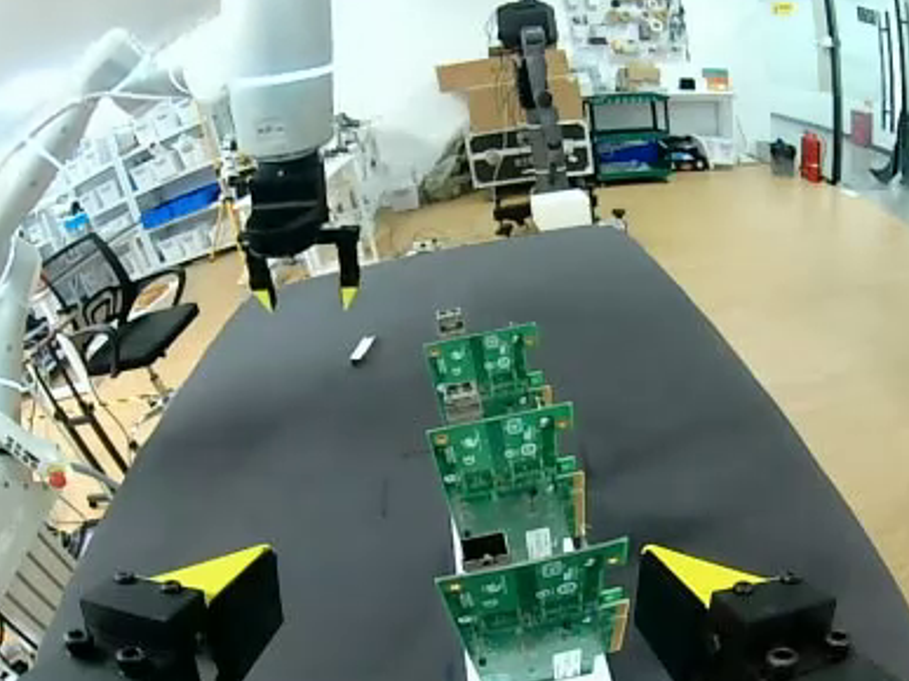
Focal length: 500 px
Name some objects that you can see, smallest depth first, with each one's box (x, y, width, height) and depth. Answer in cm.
green circuit board: [427, 404, 148, 106]; 22.6 cm
green circuit board: [425, 324, 125, 99]; 28.7 cm
black office chair: [42, 232, 158, 191]; 160.4 cm
small white object: [531, 190, 61, 40]; 242.9 cm
red fire extinguisher: [799, 132, 23, 51]; 316.8 cm
cardboard box: [437, 47, 134, 45]; 317.6 cm
cardboard box: [463, 75, 120, 57]; 328.5 cm

